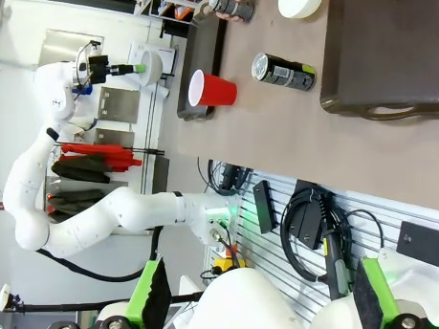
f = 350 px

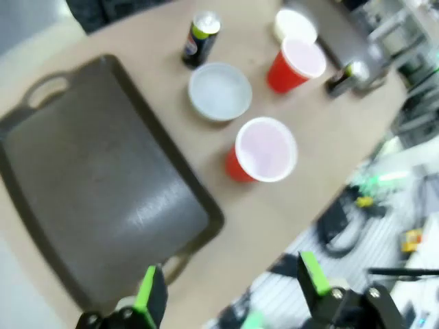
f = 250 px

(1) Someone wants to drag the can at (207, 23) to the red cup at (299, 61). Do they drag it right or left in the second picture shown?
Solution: right
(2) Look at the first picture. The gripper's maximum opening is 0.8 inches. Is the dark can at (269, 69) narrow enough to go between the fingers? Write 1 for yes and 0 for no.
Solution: 0
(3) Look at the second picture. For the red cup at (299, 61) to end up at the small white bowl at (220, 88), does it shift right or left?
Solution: left
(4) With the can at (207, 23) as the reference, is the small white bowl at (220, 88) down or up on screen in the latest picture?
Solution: down
